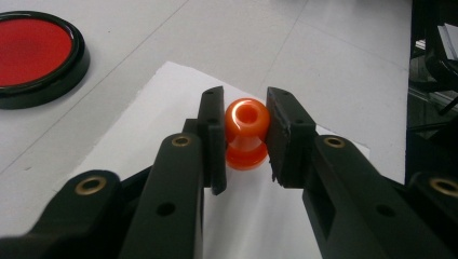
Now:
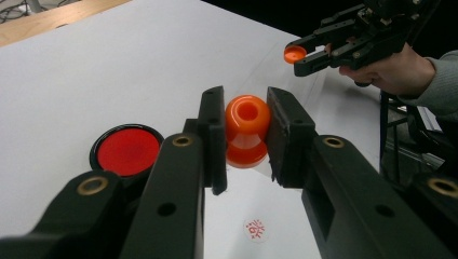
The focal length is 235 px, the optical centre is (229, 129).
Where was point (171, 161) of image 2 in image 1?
on the gripper
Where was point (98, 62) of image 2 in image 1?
out of view
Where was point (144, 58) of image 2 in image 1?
out of view
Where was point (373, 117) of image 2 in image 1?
[401, 19]
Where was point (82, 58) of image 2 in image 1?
out of view
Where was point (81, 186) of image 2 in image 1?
on the gripper
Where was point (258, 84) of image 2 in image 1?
out of view
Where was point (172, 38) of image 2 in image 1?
out of view
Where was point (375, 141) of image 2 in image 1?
[403, 50]
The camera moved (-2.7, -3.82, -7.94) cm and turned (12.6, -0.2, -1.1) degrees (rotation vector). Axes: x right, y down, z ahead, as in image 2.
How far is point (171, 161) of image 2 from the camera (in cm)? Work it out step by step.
Same point in image 1: it moves with the camera, so can't triangulate
Depth by eye ≈ 6.6 cm
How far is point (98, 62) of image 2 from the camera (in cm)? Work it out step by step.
Same point in image 1: out of view, so can't triangulate
Depth by eye ≈ 32.0 cm
